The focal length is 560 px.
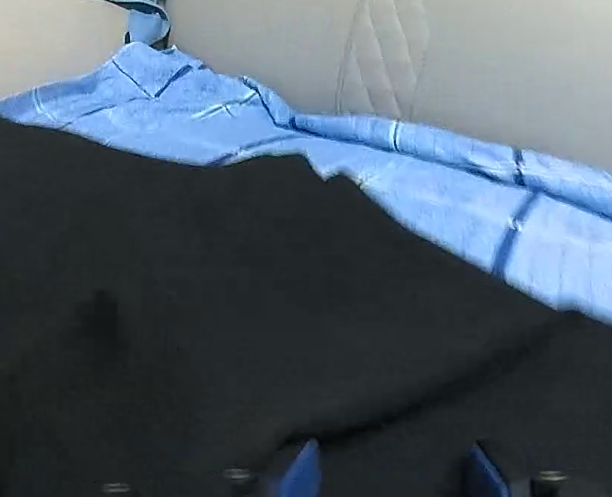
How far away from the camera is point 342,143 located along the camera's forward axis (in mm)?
475

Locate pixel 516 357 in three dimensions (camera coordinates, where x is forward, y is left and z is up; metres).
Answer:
(0.167, -0.066, -0.034)

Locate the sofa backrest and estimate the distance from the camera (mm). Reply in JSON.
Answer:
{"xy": [519, 22], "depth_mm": 464}

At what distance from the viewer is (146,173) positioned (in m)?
0.32

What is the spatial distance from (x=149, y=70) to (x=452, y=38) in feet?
1.10

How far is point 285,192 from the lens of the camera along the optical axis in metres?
0.28

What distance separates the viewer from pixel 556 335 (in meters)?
0.17

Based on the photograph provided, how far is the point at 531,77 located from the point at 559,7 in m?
0.08

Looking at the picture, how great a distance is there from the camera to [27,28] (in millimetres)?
549

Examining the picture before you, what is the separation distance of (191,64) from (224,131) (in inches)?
7.64

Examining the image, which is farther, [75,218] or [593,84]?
[593,84]

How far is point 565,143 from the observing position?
0.46 metres

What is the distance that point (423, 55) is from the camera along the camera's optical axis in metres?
0.51

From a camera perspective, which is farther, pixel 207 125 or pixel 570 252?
pixel 207 125

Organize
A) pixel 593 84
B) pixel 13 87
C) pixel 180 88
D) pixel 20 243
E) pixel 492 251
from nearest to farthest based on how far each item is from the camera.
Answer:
pixel 20 243 → pixel 492 251 → pixel 593 84 → pixel 13 87 → pixel 180 88

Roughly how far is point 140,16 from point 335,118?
33.3cm

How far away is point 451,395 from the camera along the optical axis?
0.16 meters

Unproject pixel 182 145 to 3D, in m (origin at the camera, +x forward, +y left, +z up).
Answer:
(0.432, 0.098, 0.082)
